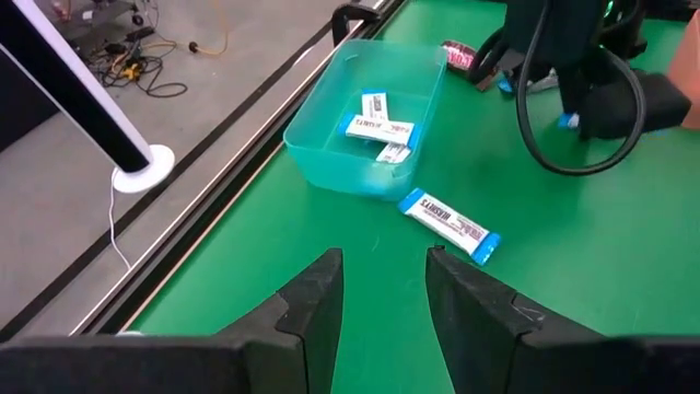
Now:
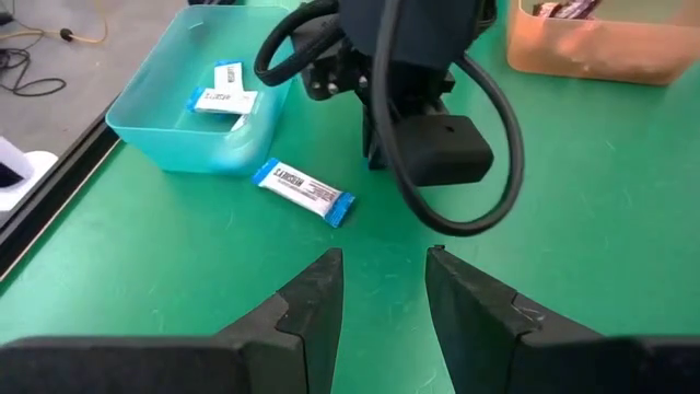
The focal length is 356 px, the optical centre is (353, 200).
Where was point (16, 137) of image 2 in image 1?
[145, 130]
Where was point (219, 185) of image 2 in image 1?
[364, 207]
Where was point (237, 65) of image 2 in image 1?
[382, 94]
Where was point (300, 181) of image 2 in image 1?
[447, 215]
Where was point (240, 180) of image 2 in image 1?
[384, 204]
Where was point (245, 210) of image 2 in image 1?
[390, 235]
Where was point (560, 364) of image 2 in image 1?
on the gripper
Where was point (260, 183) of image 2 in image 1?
[407, 211]
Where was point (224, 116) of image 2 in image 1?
[371, 143]
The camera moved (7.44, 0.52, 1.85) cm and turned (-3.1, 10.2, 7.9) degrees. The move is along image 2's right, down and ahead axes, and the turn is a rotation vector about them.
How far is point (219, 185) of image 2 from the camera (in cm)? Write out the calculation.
Same point in image 1: (364, 207)
Lens distortion: small
Corrected for the turn = (364, 207) rotated by (3.1, -10.2, -7.9) degrees = (300, 191)
Parallax in x = 300 − 219 = 81 px
Pixels from centre = 300 − 353 = -53 px
Depth = (focal length × move right − pixels from centre × move ahead) ÷ parallax = (356 × 7.44 − (-53) × 1.85) ÷ 81 = (2648.64 − (-98.05)) ÷ 81 = 2746.69 ÷ 81 = 33.9 cm
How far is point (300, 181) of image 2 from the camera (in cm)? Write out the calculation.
Same point in image 1: (447, 215)
Lens distortion: small
Corrected for the turn = (447, 215) rotated by (3.1, -10.2, -7.9) degrees = (382, 187)
Parallax in x = 382 − 300 = 82 px
Pixels from centre = 382 − 353 = 29 px
Depth = (focal length × move right − pixels from centre × move ahead) ÷ parallax = (356 × 7.44 − 29 × 1.85) ÷ 82 = (2648.64 − 53.65) ÷ 82 = 2594.99 ÷ 82 = 31.6 cm
